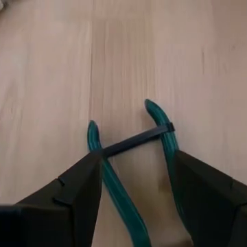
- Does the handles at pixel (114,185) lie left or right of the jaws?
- The handles at pixel (114,185)? left.
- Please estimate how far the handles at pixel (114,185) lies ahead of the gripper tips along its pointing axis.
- Looks like 0.6 in.
